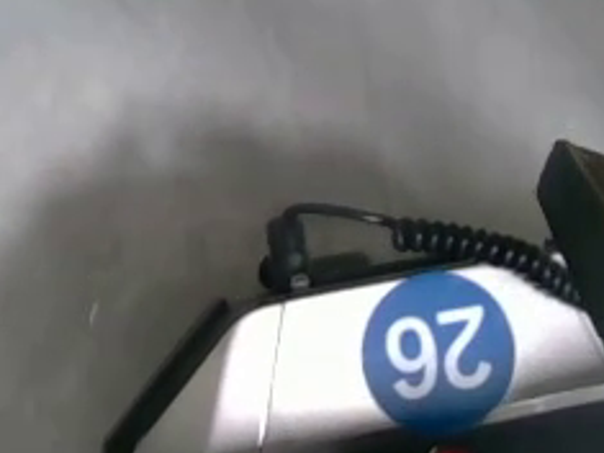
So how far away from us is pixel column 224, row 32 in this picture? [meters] roughly 0.70 m
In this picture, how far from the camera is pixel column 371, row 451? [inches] roughly 20 in
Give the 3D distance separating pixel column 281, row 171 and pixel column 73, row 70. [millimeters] roughly 194 mm
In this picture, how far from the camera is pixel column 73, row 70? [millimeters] roughly 669 mm
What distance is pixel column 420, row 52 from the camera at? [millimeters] roughly 756 mm
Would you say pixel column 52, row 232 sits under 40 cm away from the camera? no
